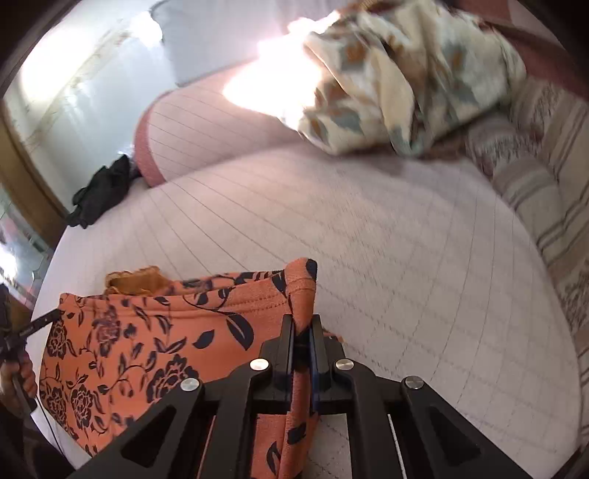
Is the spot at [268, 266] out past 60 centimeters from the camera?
no
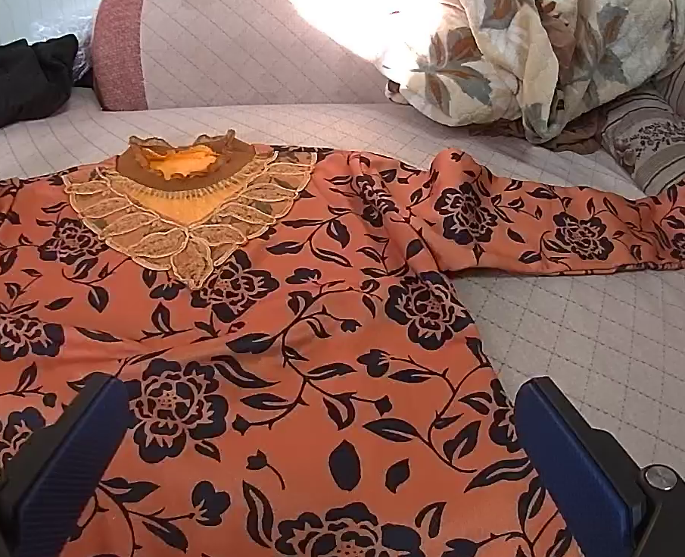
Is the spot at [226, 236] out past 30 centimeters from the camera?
yes
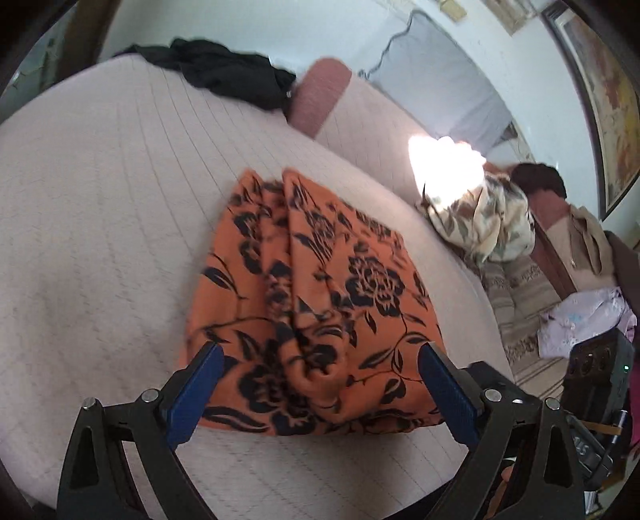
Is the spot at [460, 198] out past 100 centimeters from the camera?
no
